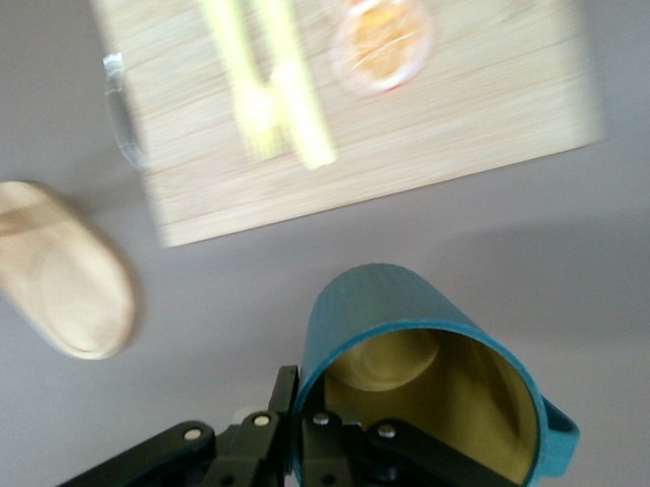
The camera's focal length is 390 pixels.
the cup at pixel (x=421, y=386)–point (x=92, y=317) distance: 0.337 metres
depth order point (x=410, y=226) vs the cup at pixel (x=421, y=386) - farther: point (x=410, y=226)
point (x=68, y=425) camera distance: 0.444 metres
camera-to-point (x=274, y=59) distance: 0.283 metres
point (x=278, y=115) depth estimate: 0.292 metres
